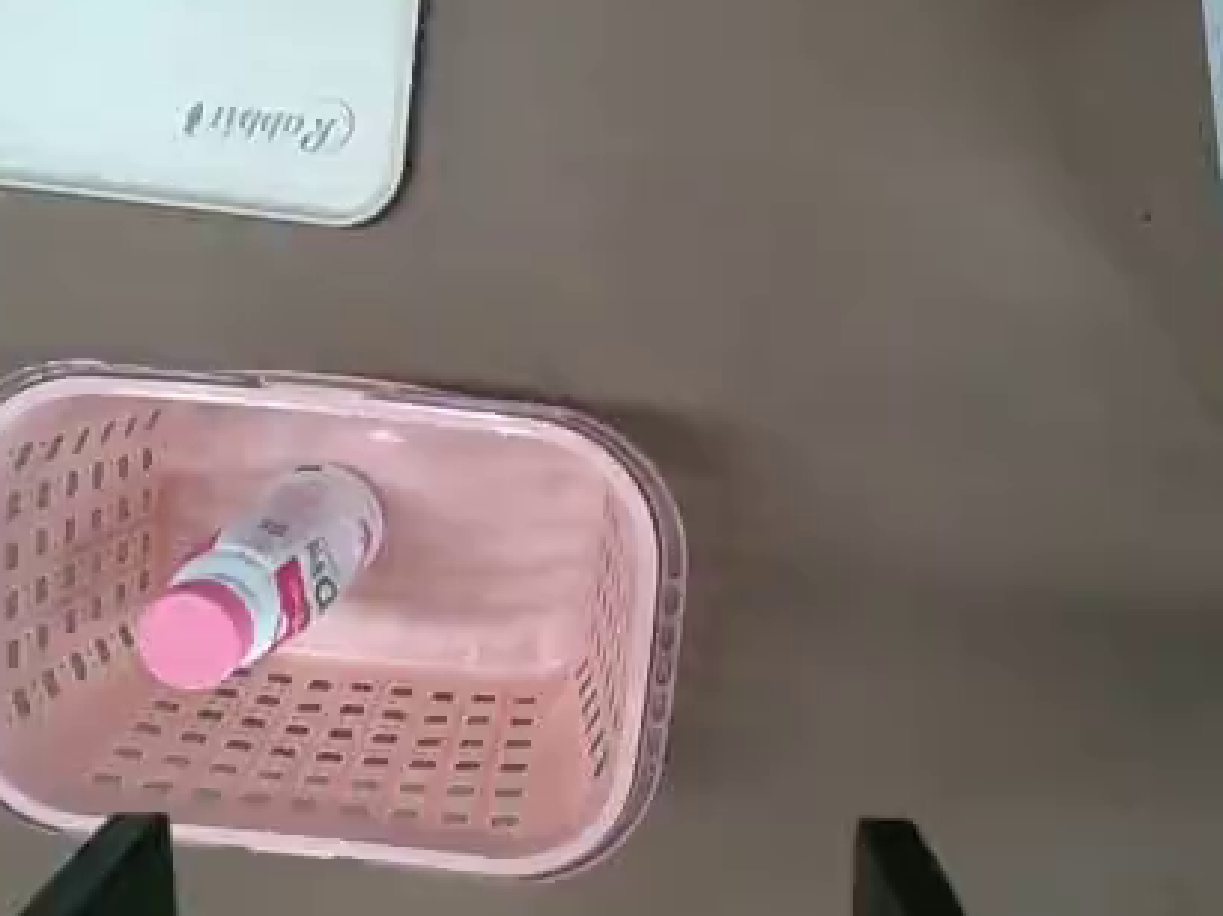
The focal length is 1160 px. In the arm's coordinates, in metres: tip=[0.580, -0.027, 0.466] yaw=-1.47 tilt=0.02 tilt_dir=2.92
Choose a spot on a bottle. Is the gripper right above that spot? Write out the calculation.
Bottle: pixel (284, 562)
Where the gripper would land: (589, 424)
Gap right in the picture ~ -0.123 m
Gap up in the picture ~ -0.039 m
Picture right, in the arm's axes = (cos(yaw), sin(yaw)) = (cos(-1.47), sin(-1.47)) = (0.101, -0.995)
Picture up, in the arm's axes = (-sin(yaw), cos(yaw)) = (0.995, 0.101)
Move = gap right * picture right + gap up * picture up = -0.123 * (0.101, -0.995) + (-0.039) * (0.995, 0.101) = (-0.051, 0.118) m
New position = tip + move = (0.580, -0.027) + (-0.051, 0.118) = (0.529, 0.091) m
Length of the move = sqrt((-0.051)**2 + 0.118**2) = 0.129 m
Lined up (within 0.02 m)? 0.129 >= 0.02, so no
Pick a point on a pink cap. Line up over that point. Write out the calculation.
Pink cap: pixel (198, 628)
Where the gripper would land: (589, 424)
Gap right in the picture ~ -0.141 m
Gap up in the picture ~ -0.051 m
Picture right, in the arm's axes = (cos(yaw), sin(yaw)) = (cos(-1.47), sin(-1.47)) = (0.101, -0.995)
Picture up, in the arm's axes = (-sin(yaw), cos(yaw)) = (0.995, 0.101)
Move = gap right * picture right + gap up * picture up = -0.141 * (0.101, -0.995) + (-0.051) * (0.995, 0.101) = (-0.065, 0.135) m
New position = tip + move = (0.580, -0.027) + (-0.065, 0.135) = (0.515, 0.108) m
Length of the move = sqrt((-0.065)**2 + 0.135**2) = 0.150 m
Lined up already (within 0.02 m)? 0.150 >= 0.02, so no
